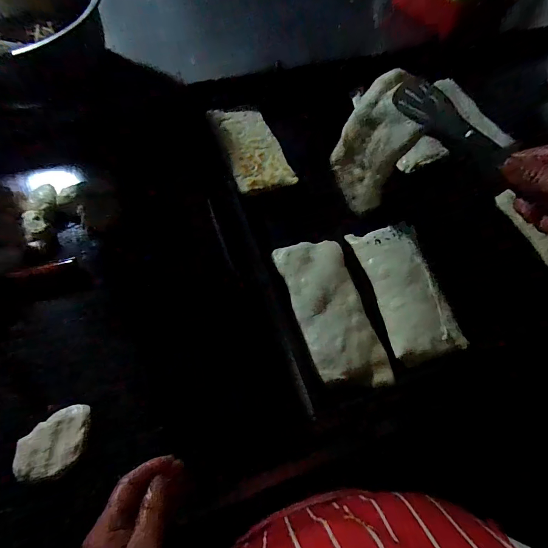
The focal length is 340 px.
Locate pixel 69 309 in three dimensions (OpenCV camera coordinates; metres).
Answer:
(-0.407, 0.071, 0.683)

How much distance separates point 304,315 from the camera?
41.1cm

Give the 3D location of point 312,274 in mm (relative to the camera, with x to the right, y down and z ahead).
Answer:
(49, 0, 432)

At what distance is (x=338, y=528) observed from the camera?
0.835ft

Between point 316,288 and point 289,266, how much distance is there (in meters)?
0.046

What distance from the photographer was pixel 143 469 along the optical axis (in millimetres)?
320

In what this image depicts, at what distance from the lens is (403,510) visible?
279 mm

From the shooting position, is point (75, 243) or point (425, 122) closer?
point (425, 122)

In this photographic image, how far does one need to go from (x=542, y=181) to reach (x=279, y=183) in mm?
306

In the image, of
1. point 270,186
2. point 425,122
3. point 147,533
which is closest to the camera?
point 147,533

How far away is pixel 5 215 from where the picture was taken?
62.1cm

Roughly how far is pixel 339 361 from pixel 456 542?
17.9cm

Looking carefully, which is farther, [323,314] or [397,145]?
[323,314]

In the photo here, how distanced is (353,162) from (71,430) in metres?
0.546

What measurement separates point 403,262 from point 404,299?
0.166 ft

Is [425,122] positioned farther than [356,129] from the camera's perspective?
No

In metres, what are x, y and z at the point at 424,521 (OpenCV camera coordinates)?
(0.116, 0.190, 0.263)

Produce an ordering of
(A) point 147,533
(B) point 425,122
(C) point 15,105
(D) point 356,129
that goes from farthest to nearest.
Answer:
1. (C) point 15,105
2. (D) point 356,129
3. (B) point 425,122
4. (A) point 147,533

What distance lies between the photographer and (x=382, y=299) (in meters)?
0.437

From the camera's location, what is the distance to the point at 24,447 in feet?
1.576

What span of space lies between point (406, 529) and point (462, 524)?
45 millimetres

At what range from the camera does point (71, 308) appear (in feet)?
2.244

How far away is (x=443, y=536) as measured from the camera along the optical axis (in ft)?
0.805
